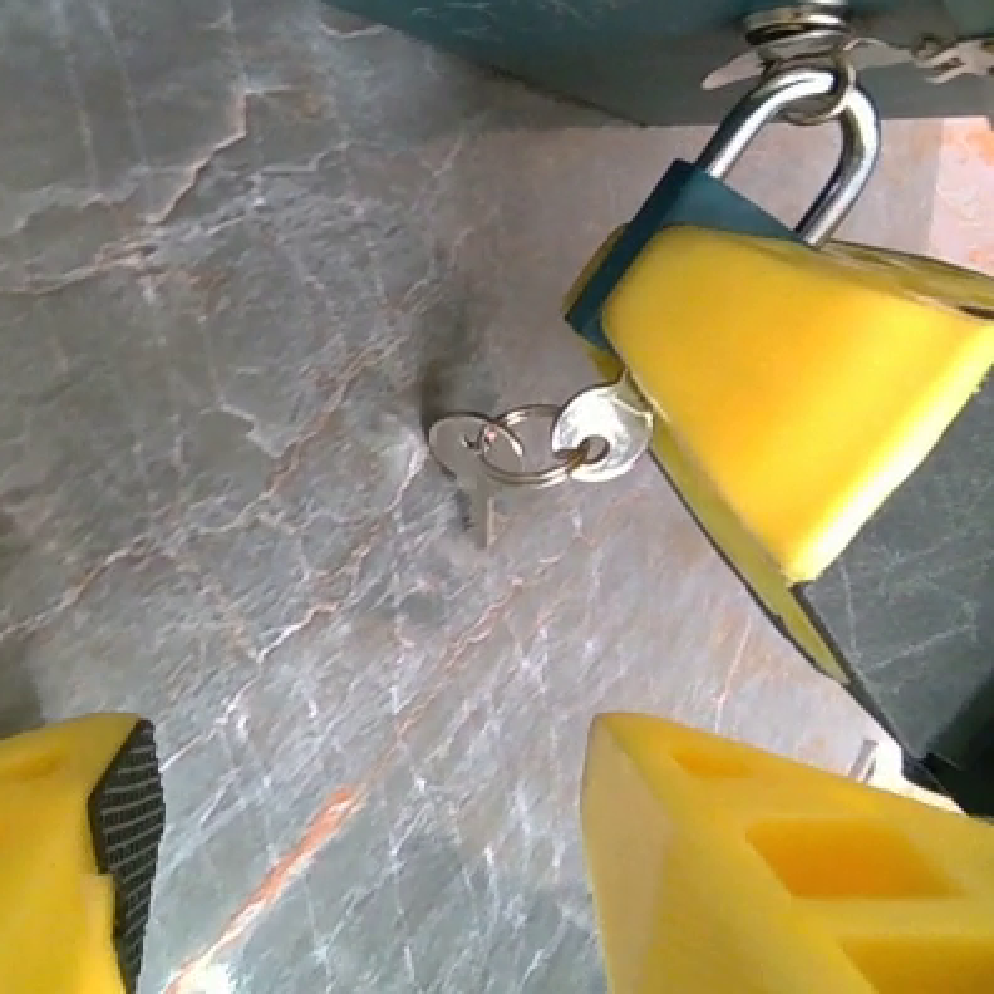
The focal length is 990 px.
Query: Does the end effector have to travel left to line up with the key at 598,432? Reply YES or NO.
Result: NO.
Query: My hand camera: how far up or down to the key at 598,432 from my aim?
Result: 1.1 cm up.
